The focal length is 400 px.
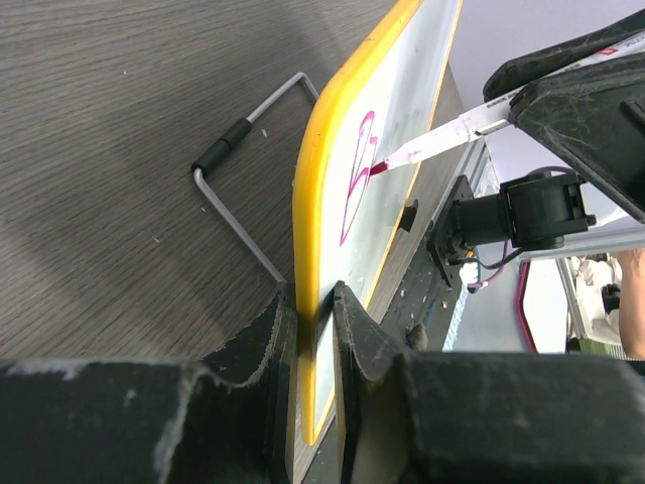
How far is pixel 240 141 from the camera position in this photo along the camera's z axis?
251 millimetres

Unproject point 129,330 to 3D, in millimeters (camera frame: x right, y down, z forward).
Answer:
(-88, 39, 178)

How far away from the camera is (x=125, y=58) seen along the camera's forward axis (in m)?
0.20

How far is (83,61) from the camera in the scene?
0.18m

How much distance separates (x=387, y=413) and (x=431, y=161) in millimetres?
511

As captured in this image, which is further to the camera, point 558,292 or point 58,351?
point 558,292

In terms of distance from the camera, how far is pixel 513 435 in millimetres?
30

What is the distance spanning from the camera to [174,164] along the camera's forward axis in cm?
21.2

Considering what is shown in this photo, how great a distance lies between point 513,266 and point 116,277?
29.74 inches

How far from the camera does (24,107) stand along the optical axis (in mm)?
160

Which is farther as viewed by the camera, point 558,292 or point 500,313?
point 558,292

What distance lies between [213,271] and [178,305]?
0.092ft

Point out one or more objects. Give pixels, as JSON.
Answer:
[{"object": "wire stand", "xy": [243, 131]}]

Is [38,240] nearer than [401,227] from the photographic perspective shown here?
Yes

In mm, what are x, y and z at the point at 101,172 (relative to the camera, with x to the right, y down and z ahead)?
(-102, -33, 180)

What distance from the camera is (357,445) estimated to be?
0.06 metres

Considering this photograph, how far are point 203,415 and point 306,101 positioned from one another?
0.31m

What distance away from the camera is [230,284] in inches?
8.95
